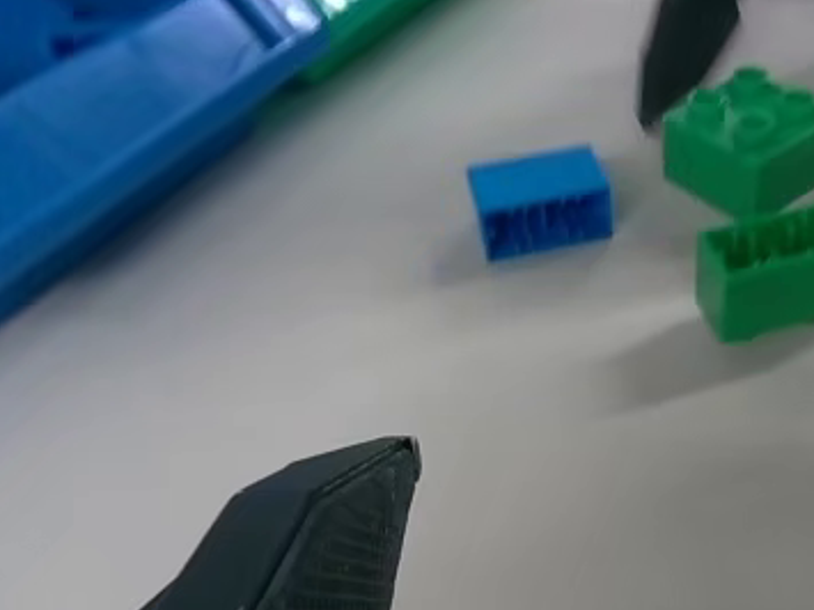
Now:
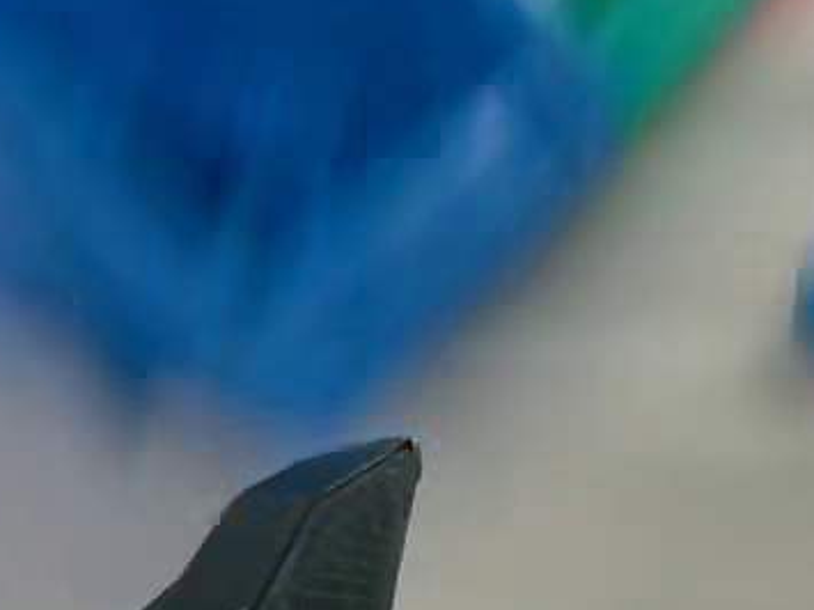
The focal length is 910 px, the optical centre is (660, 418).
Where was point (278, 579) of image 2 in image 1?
on the gripper
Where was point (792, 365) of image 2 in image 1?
[474, 254]
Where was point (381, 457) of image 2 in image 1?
on the gripper
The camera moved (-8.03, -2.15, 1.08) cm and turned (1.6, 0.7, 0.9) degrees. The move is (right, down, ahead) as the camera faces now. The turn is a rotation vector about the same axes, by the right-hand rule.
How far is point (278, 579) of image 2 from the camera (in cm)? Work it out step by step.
Match in image 1: it moves with the camera, so can't triangulate
Depth by eye: about 6.6 cm
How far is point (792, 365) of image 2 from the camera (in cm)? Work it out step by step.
Match in image 1: (474, 254)
Lens distortion: small
Without the rotation = (474, 254) rotated by (-1.6, -0.7, -0.9) degrees = (461, 283)
Parallax in x = 461 - 792 = -331 px
Pixels from centre = 461 - 660 = -199 px
Depth = (focal length * move right - pixels from centre * move ahead) / parallax = (910 * (-8.03) - (-199) * 1.08) / (-331) = (-7307.3 - (-214.92)) / (-331) = -7092.38 / (-331) = 21.4 cm
